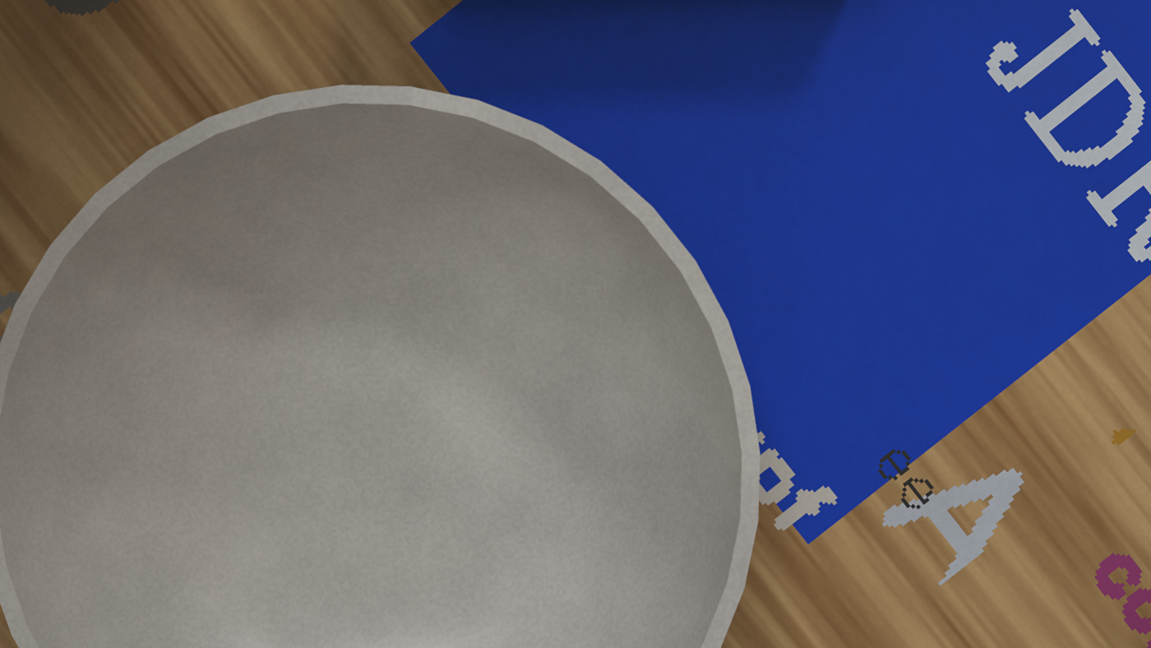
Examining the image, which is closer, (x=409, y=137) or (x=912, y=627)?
(x=409, y=137)

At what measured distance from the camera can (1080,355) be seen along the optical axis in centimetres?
24.6

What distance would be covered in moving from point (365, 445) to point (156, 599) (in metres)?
0.046

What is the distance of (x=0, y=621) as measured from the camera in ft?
0.813

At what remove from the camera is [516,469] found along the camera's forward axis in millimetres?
243

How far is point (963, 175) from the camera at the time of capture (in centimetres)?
24.5

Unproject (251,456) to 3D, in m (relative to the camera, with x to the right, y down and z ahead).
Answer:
(-0.061, 0.025, 0.243)

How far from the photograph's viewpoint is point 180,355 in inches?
9.35

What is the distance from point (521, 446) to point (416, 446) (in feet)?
0.065

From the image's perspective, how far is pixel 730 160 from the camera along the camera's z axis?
24.5cm

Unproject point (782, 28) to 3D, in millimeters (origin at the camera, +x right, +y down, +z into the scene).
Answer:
(39, -56, 244)

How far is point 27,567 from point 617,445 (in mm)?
104

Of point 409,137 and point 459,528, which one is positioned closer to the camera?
point 409,137

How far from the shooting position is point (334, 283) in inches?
9.52

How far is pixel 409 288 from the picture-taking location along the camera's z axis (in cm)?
24.2

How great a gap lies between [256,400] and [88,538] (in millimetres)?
38

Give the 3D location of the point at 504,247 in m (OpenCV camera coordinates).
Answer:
(-0.013, -0.014, 0.236)

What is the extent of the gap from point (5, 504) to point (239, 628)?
1.92 inches

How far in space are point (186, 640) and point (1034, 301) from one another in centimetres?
17.1

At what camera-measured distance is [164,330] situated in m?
0.234
